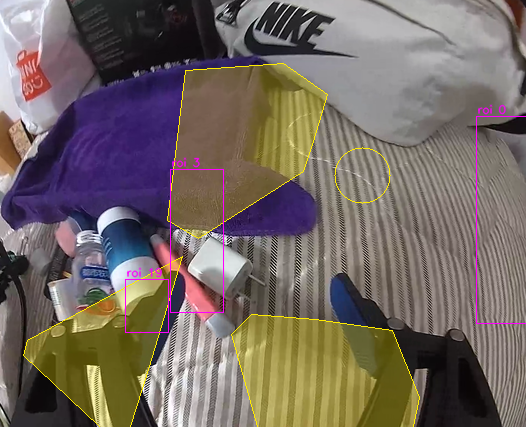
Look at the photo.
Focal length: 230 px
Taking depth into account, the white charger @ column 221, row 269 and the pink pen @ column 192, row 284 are 1 inch apart.
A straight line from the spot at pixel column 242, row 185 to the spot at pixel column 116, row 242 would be 4 inches long.
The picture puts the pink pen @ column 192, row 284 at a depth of 5 inches.
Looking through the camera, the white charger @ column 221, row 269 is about 5 inches away.
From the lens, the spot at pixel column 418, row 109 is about 6 inches away.
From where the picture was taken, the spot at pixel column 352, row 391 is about 4 inches away.
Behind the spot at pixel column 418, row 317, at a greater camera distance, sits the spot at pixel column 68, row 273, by 1 inch.
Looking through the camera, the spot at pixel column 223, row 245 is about 5 inches away.
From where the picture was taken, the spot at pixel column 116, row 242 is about 5 inches away.
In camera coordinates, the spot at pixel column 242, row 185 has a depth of 5 inches.
